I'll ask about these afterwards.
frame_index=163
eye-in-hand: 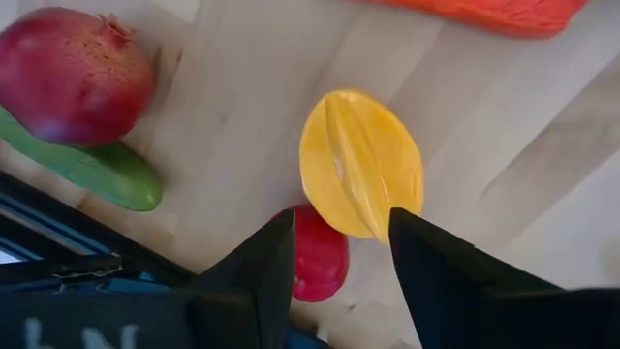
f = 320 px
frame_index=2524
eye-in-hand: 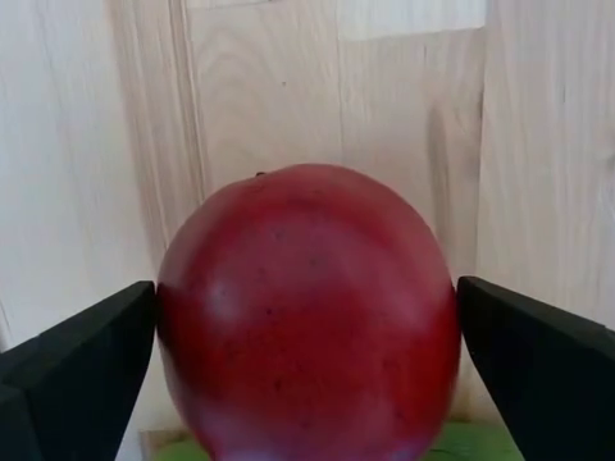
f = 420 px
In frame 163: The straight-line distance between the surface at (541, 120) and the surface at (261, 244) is 195 mm.
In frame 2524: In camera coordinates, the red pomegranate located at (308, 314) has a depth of 80 mm.
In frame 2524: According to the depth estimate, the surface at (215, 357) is 82 mm from the camera.
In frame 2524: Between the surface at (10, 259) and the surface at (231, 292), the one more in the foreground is the surface at (231, 292).
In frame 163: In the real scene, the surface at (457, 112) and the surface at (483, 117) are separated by 16 mm, point to point.
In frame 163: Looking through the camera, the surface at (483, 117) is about 194 mm away.
